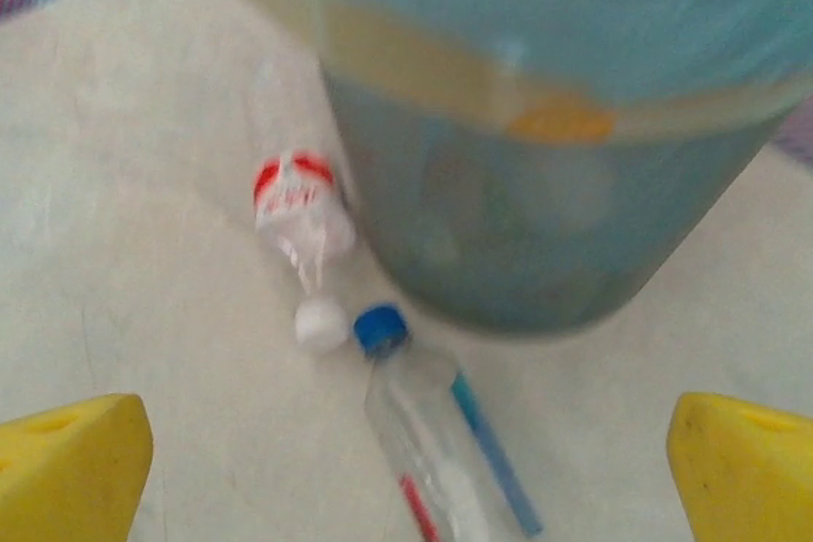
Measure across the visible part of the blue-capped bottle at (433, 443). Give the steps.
Physical size ≈ 6.1 cm
Edges: (390, 465), (486, 418)
Size in pixels = √((486 − 390)² + (465 − 418)²) = 107 px
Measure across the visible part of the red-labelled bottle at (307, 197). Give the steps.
Physical size ≈ 5.5 cm
Edges: (254, 207), (340, 192)
Size in pixels = √((340 − 254)² + (207 − 192)²) = 87 px
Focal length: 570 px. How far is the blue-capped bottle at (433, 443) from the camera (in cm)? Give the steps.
Distance from the camera = focal length × physical size ÷ size in pixels = 570 × 6.1 ÷ 107 = 32.5 cm
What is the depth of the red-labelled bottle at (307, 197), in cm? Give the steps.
Distance from the camera = focal length × physical size ÷ size in pixels = 570 × 5.5 ÷ 87 = 36.0 cm
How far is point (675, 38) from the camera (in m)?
0.139
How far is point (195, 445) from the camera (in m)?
0.335
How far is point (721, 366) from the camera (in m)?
0.349
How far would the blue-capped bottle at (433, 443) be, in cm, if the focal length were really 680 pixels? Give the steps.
Distance from the camera = focal length × physical size ÷ size in pixels = 680 × 6.1 ÷ 107 = 38.8 cm
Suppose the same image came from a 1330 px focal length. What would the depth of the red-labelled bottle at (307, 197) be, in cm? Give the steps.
Distance from the camera = focal length × physical size ÷ size in pixels = 1330 × 5.5 ÷ 87 = 84.1 cm
